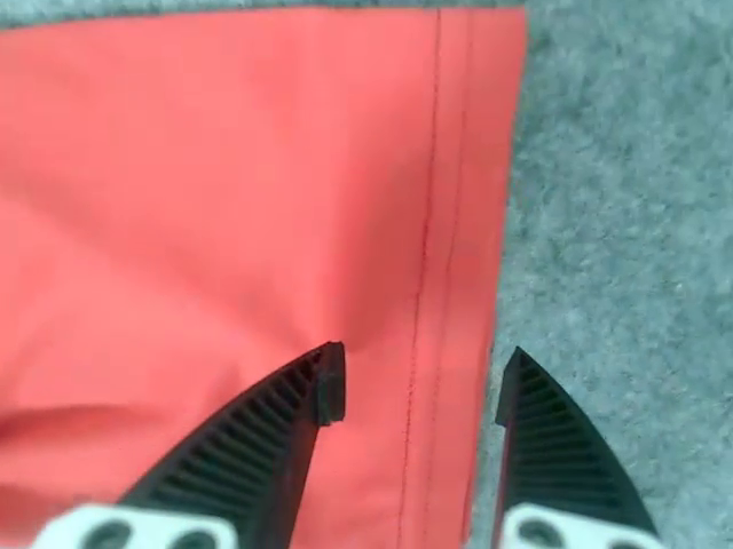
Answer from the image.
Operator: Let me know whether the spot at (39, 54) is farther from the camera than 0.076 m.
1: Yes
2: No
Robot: 1: Yes
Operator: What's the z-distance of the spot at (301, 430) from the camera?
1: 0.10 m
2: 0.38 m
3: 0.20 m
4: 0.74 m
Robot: 1: 0.10 m
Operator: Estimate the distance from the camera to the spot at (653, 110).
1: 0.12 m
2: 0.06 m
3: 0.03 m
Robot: 1: 0.12 m
